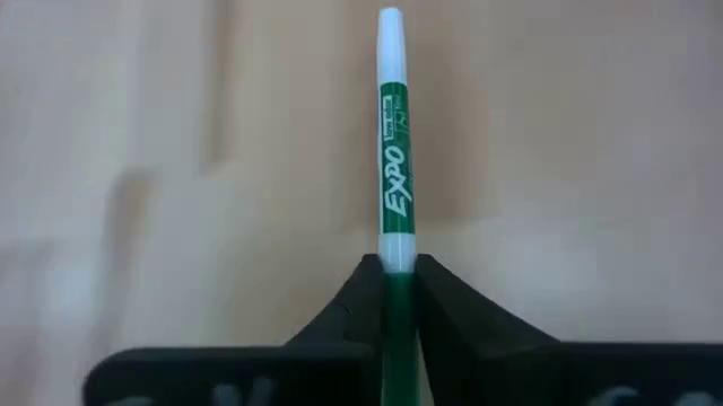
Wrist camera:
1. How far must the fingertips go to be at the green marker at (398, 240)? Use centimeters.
Roughly 1.7 centimeters.
